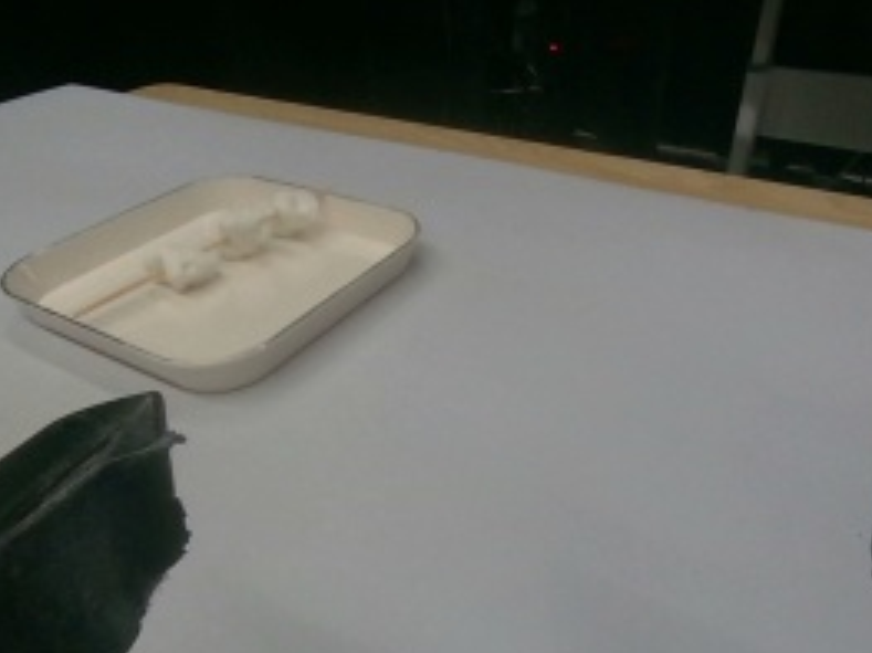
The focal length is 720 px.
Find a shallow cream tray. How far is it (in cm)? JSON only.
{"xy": [213, 336], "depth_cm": 30.1}
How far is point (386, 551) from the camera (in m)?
0.210
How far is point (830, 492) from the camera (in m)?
0.222
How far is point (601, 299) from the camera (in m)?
0.318
